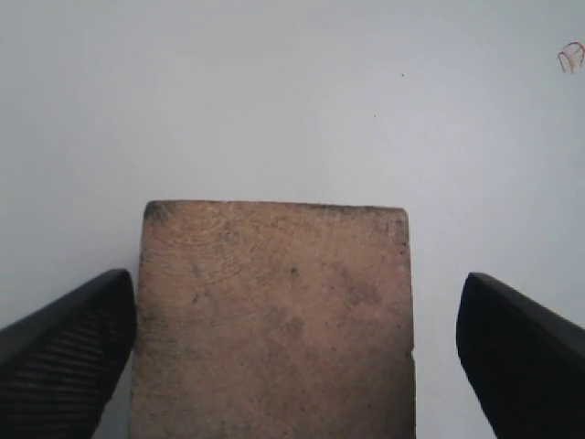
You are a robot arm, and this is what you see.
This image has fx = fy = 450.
The horizontal offset in the image from the tool tip to the cube at (273,320) is 7 mm to the left.
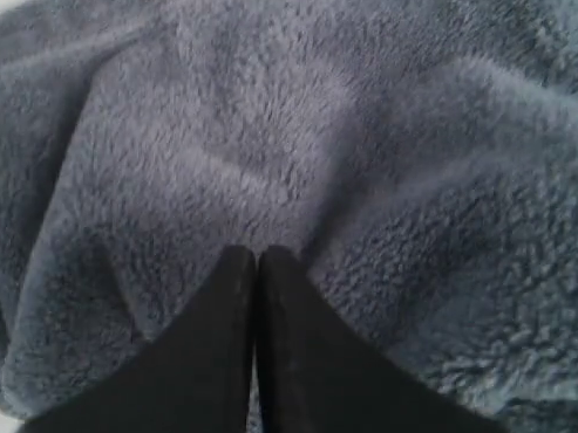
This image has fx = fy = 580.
The horizontal offset in the image from the tool tip to the towel at (345,122) is 30 mm to the right.
